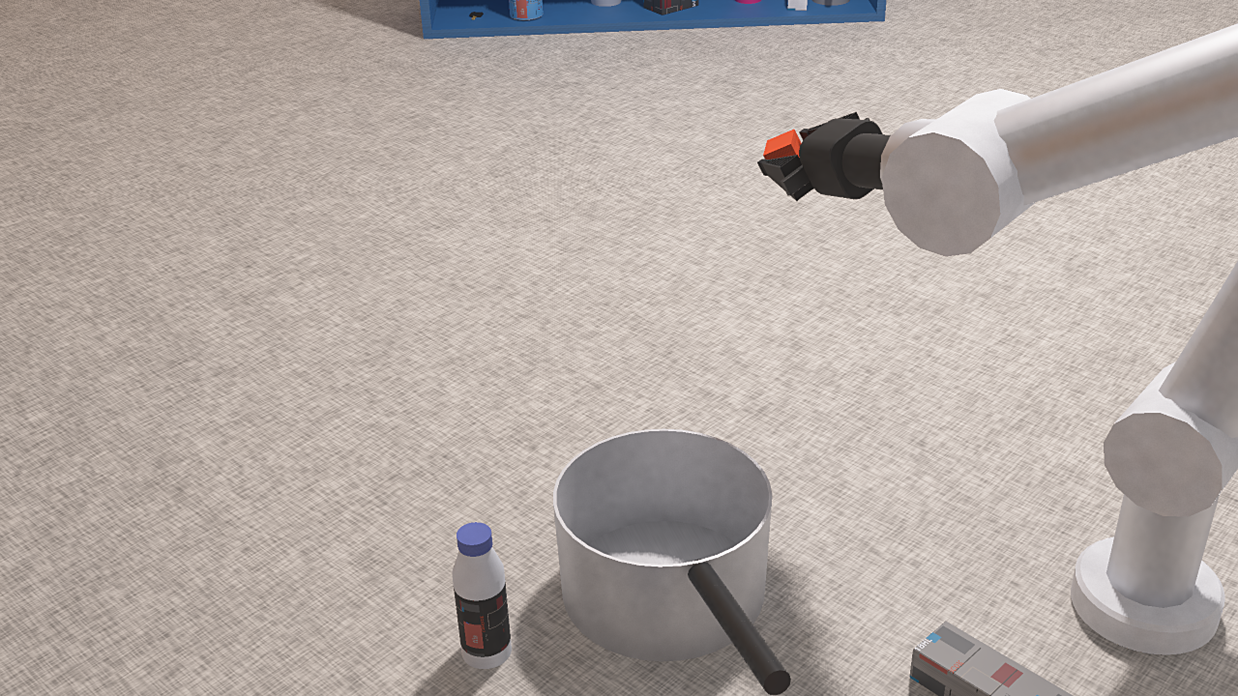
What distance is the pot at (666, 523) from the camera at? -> The depth is 1.35 meters.
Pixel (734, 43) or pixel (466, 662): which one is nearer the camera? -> Pretty sure it's pixel (466, 662).
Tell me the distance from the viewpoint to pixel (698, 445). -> Depth: 1.30 meters.
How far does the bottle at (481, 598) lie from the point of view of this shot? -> Maybe 1.15 meters.
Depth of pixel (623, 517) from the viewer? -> I'd estimate 1.34 meters.
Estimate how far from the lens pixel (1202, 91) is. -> It's roughly 0.91 meters from the lens.
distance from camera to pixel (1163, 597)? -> About 1.18 meters from the camera.
